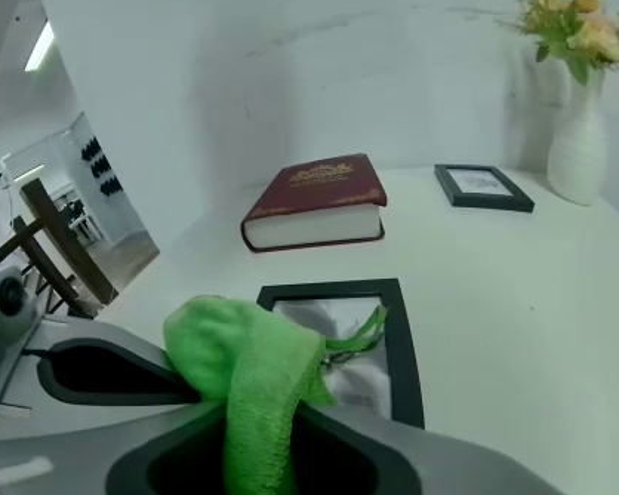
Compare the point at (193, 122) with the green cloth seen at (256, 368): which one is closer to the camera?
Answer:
Looks like the green cloth seen at (256, 368).
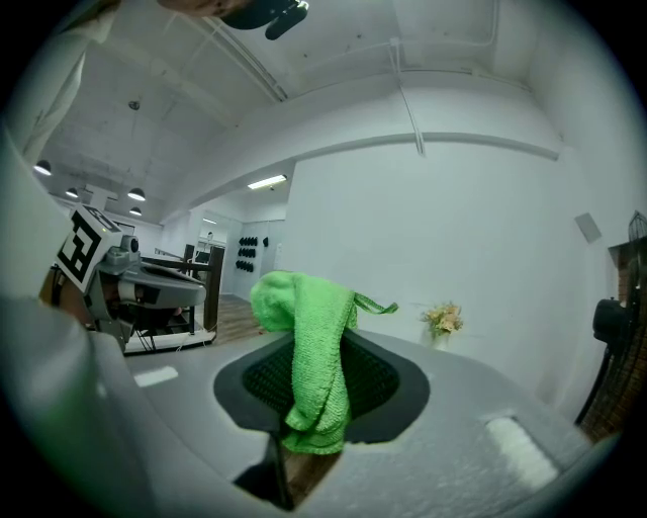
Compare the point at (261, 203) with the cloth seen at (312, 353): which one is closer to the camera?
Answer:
Looks like the cloth seen at (312, 353).
